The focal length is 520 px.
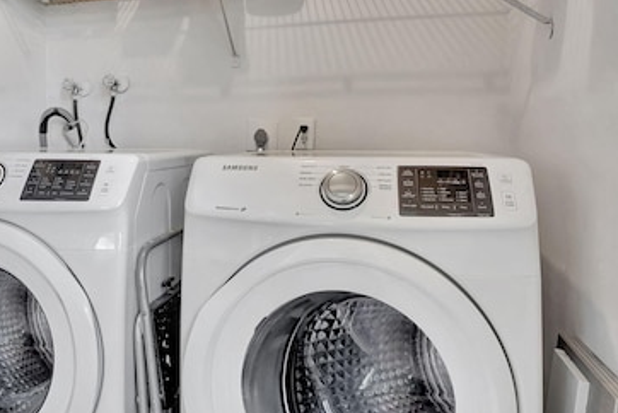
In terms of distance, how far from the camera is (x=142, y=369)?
3.90 ft

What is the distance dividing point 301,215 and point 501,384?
471 mm

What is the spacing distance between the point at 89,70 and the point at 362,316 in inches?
59.7

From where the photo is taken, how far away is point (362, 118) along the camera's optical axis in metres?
1.92

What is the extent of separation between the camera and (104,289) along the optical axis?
3.72 feet

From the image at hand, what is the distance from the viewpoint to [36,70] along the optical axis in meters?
1.96

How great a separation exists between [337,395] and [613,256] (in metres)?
0.64

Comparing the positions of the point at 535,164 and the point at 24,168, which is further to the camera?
the point at 535,164

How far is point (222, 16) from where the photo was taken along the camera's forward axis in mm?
1923

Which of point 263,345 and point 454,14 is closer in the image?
point 263,345

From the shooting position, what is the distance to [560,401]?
1.25 m

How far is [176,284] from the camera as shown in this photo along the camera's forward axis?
1.46 meters

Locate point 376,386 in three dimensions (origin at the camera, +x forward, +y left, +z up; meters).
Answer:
(1.28, -0.14, -0.40)

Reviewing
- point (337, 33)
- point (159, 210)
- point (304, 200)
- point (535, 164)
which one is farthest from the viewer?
point (337, 33)

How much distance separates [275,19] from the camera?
191 cm

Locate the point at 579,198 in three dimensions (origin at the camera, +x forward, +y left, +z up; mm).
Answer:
(1268, -596, 26)

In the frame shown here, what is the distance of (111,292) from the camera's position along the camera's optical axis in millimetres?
1134

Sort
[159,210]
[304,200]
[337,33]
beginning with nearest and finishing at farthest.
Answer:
[304,200]
[159,210]
[337,33]

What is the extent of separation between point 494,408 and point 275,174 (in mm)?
593

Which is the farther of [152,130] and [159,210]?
[152,130]

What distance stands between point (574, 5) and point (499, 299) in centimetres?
71

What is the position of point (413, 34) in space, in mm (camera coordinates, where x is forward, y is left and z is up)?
(1861, -366, 616)

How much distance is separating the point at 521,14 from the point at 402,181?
0.93 metres
